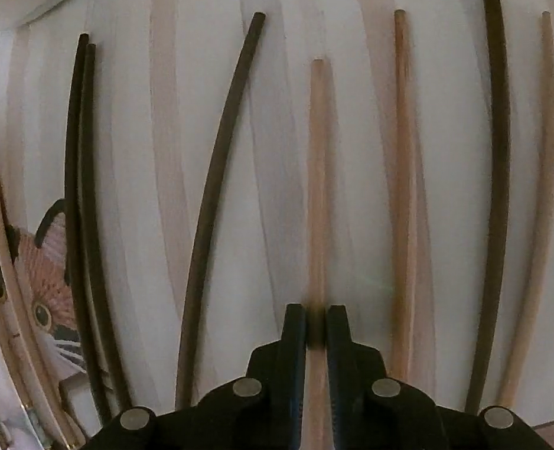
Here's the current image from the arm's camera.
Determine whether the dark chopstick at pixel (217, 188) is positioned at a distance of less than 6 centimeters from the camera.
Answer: nope
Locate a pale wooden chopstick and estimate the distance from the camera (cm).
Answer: (316, 175), 12.0 centimeters
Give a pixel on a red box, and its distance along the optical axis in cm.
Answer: No red box in view, so I can't say.
